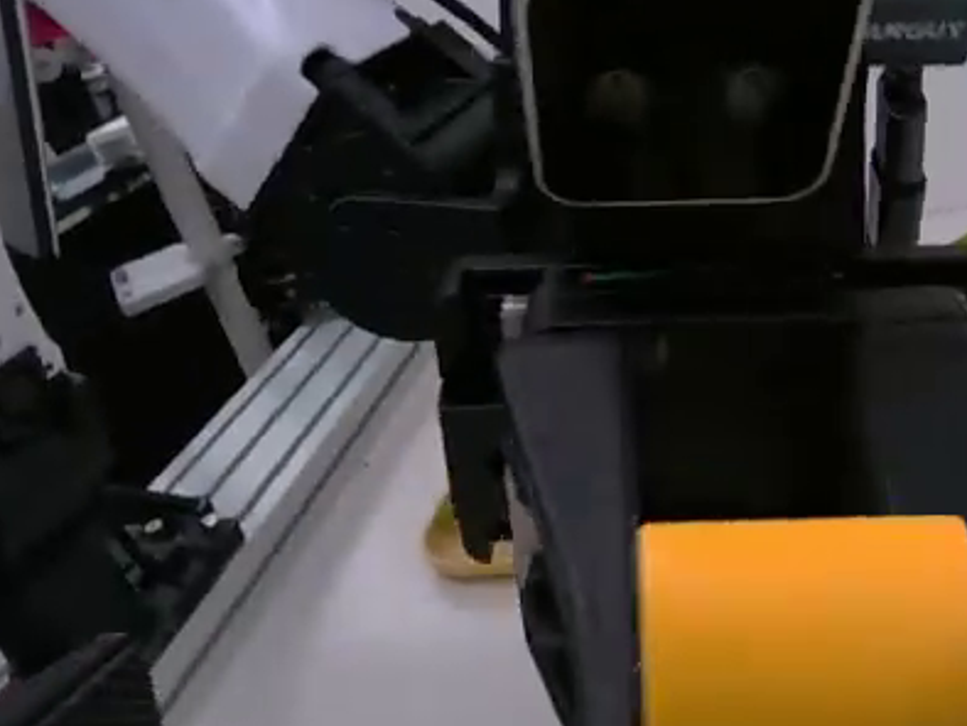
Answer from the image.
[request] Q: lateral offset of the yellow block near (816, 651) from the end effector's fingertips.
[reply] Roughly 0.021 meters to the right for the yellow block near (816, 651).
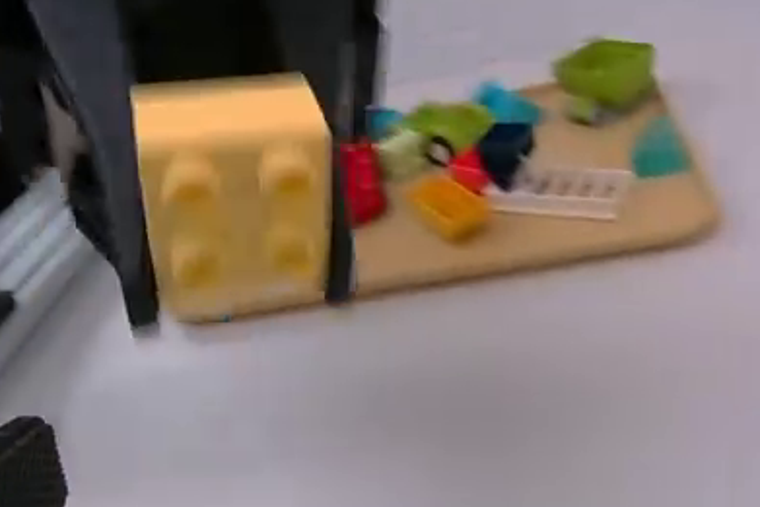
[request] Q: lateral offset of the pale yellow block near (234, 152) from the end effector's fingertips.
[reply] Roughly 0.032 meters to the left for the pale yellow block near (234, 152).
